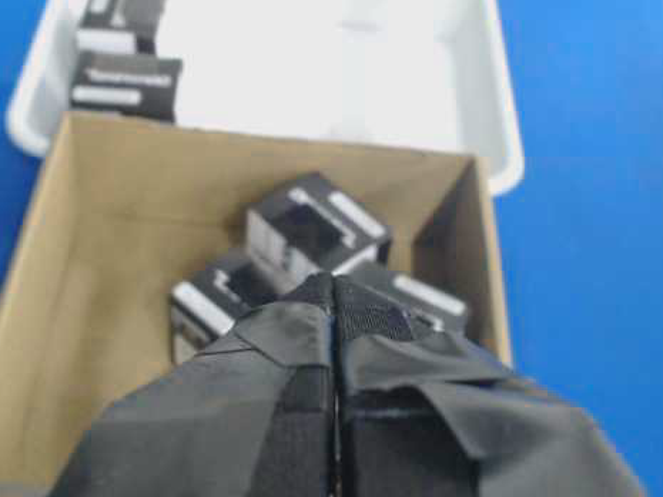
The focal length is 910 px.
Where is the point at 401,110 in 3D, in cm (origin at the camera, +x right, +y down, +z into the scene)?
(4.3, -8.5, 55.7)

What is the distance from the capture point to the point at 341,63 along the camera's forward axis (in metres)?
0.580

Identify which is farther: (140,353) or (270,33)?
(270,33)

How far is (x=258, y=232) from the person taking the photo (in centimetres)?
41.9

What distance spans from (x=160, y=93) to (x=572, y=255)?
0.239 m

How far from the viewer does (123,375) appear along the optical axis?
413 mm

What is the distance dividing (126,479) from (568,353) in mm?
396

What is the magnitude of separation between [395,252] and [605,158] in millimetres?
163

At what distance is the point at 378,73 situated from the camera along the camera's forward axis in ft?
1.897

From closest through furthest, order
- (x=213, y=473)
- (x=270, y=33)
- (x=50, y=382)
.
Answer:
(x=213, y=473), (x=50, y=382), (x=270, y=33)

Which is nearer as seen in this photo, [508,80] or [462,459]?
[462,459]

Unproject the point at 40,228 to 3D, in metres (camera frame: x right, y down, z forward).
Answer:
(-0.126, -0.009, 0.396)

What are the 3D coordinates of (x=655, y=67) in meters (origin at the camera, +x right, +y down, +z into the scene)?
(0.224, -0.125, 0.625)

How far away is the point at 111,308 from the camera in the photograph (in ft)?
1.435

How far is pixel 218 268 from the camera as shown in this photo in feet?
1.288

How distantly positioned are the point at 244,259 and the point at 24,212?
139 millimetres

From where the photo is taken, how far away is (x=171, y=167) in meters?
0.451

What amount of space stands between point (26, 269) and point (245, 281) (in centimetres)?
9.1

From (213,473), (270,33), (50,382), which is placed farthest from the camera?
(270,33)

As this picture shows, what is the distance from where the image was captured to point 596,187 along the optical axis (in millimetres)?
537

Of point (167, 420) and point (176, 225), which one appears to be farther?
point (176, 225)

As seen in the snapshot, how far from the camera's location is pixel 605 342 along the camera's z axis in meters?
0.460

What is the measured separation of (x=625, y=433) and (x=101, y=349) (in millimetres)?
249
